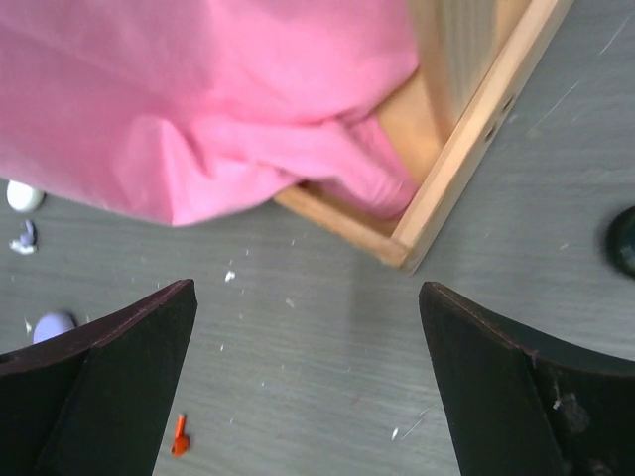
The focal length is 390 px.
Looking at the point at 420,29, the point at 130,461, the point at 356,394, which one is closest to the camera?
the point at 130,461

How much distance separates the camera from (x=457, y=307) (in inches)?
4.38

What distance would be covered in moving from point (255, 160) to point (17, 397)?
0.227 metres

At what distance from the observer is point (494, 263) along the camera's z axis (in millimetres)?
268

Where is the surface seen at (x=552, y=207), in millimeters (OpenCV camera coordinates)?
(161, -23, 260)

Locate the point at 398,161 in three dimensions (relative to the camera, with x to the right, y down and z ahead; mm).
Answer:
(66, -62, 299)

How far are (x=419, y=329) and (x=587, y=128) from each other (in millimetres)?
177

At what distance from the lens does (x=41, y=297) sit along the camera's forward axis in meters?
0.443

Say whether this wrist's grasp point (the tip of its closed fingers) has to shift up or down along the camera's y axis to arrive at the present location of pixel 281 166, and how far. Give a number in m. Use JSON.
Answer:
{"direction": "up", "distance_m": 0.070}

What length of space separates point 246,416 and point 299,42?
29.2 centimetres

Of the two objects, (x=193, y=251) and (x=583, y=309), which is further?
(x=193, y=251)

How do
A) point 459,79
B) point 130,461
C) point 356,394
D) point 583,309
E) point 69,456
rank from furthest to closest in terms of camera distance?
point 356,394 > point 583,309 > point 459,79 > point 130,461 > point 69,456

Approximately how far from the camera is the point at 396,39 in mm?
278

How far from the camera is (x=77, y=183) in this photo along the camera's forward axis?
23.9 centimetres

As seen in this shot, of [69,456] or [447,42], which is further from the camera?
[447,42]

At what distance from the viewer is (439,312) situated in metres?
0.127

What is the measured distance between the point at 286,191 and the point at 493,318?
0.640 ft

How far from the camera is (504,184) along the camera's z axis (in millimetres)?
273

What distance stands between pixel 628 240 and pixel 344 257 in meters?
0.181

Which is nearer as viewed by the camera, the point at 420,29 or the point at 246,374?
the point at 420,29

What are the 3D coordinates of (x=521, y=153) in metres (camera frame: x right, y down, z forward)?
(0.147, -0.063, 0.271)

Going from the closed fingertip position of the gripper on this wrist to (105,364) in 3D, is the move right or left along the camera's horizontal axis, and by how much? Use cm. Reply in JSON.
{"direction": "left", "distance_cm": 4.4}

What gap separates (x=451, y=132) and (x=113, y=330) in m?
0.227

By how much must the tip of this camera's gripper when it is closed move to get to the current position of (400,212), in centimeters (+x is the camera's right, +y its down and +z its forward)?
(6.5, -3.9, 12.8)

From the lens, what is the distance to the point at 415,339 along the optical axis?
11.07 inches

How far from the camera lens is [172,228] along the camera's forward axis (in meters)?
0.382

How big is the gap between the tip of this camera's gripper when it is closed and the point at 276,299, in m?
0.183
